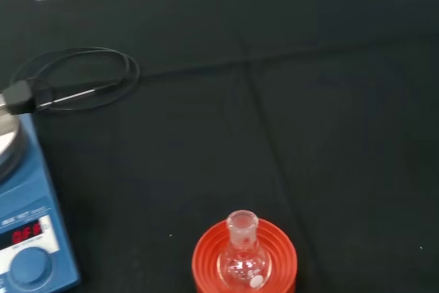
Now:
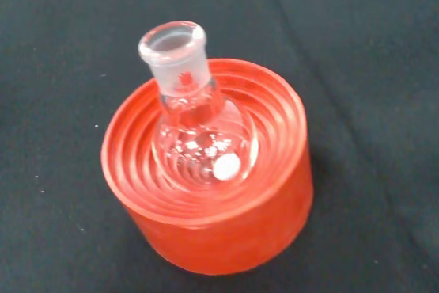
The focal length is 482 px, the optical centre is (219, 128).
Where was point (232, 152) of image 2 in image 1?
[260, 274]
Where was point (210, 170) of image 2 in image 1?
[248, 282]
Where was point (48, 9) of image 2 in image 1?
[136, 142]
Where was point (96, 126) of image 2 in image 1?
[171, 234]
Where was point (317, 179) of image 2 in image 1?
[297, 289]
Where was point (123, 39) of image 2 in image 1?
[186, 175]
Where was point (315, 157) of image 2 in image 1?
[296, 276]
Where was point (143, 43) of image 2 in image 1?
[229, 218]
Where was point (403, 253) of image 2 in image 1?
out of view
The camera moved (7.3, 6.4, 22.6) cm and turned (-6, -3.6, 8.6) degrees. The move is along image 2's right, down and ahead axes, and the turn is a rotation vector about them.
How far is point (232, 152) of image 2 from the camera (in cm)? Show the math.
Same point in image 1: (260, 274)
Lens distortion: small
Without the rotation = (260, 274) rotated by (6, 3.6, -8.6) degrees = (307, 212)
Parallax in x = 307 − 232 = 75 px
Pixels from centre = 307 − 219 = 88 px
Depth = (focal length × move right − pixels from centre × move ahead) ÷ parallax = (482 × 7.3 − 88 × 22.6) ÷ 75 = (3518.6 − 1988.8) ÷ 75 = 1529.8 ÷ 75 = 20.4 cm
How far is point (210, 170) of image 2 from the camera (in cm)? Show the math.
Same point in image 1: (248, 282)
Lens distortion: small
Without the rotation = (248, 282) rotated by (6, 3.6, -8.6) degrees = (296, 221)
Parallax in x = 296 − 210 = 86 px
Pixels from centre = 296 − 219 = 77 px
Depth = (focal length × move right − pixels from centre × move ahead) ÷ parallax = (482 × 7.3 − 77 × 22.6) ÷ 86 = (3518.6 − 1740.2) ÷ 86 = 1778.4 ÷ 86 = 20.7 cm
